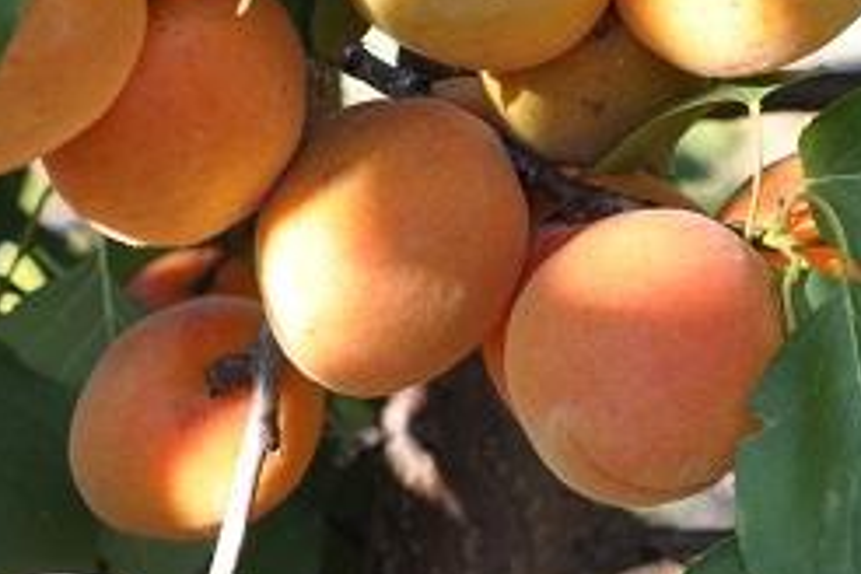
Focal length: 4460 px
(1) Find the distance between the spot at pixel (8, 22) and the camera. Round it.
Solution: 65 cm.
(2) how far the spot at pixel (8, 22) from the apricot at (390, 246)
Round it.
Solution: 8 cm.
(3) How distant is the spot at pixel (278, 106) from the spot at pixel (365, 173)? Round it.
Solution: 2 cm.
(4) Less than 40 cm from the camera: is that where the apricot at (390, 246) is? Yes or no?
Solution: No.
(5) Please report the distance between the lens and the spot at pixel (278, 106). Round it.
Solution: 71 cm.
(6) camera to the spot at pixel (365, 173) distance pls
Round it.
Solution: 71 cm.
(7) Tell me how far into the scene the spot at pixel (554, 8) sits, measured from the camera. Round it.
Solution: 71 cm.
